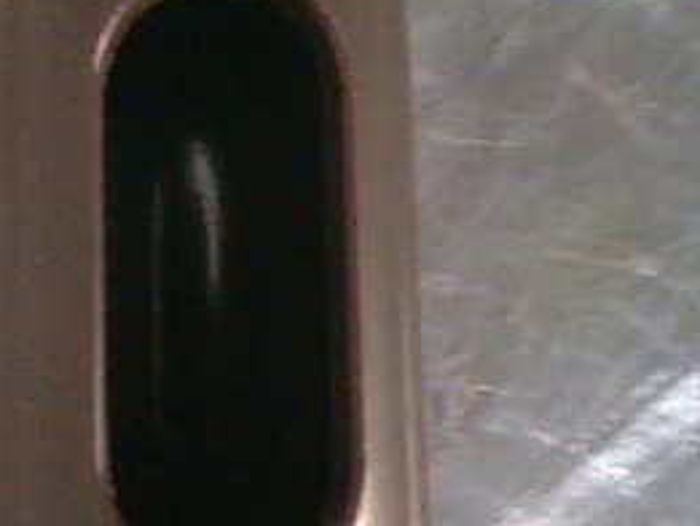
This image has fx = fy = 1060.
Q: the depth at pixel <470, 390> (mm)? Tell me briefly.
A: Relative to the camera, pixel <470, 390> sits at a depth of 161 mm.
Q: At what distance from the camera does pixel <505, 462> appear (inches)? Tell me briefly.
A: The distance between the lens and pixel <505, 462> is 6.4 in.
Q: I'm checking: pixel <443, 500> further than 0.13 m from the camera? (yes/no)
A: yes
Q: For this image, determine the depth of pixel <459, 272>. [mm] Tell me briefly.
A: In camera coordinates, pixel <459, 272> has a depth of 156 mm.
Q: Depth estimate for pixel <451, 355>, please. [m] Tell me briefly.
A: Pixel <451, 355> has a depth from the camera of 0.160 m.
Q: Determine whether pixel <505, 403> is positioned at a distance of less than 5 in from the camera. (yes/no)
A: no
